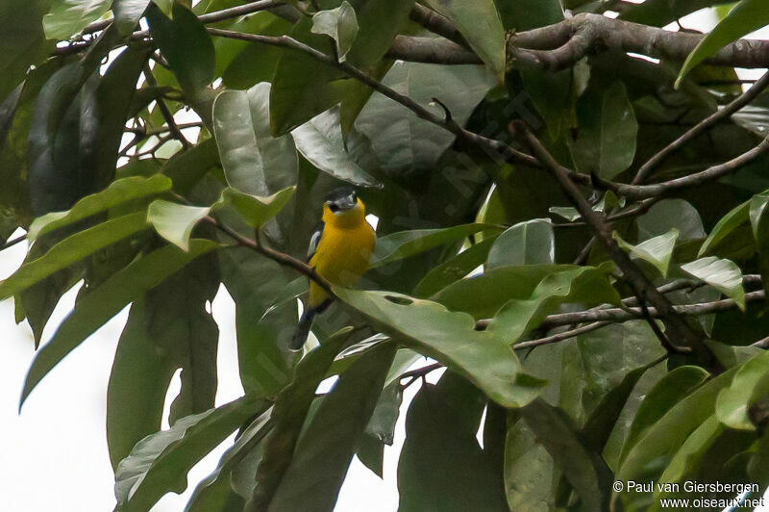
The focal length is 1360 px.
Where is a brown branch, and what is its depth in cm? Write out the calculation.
Location: (621, 256)
Endpoints: (515, 123), (711, 370)
Size in pixels = sqrt((711 - 515)^2 + (370 - 123)^2) = 315 px
Actual size: about 22.3 cm
Distance from the camera = focal length * actual size / size in pixels = 1360 * 22.3 / 315 = 96.3 cm
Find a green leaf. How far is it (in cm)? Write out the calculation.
Location: (449, 343)
Endpoints: (335, 287), (537, 393)
Size in pixels = sqrt((537 - 335)^2 + (393 - 287)^2) = 228 px
Actual size: about 14.1 cm
Distance from the camera = focal length * actual size / size in pixels = 1360 * 14.1 / 228 = 84.1 cm
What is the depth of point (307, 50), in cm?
103.3
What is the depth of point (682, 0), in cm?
121.0
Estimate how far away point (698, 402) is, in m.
0.884
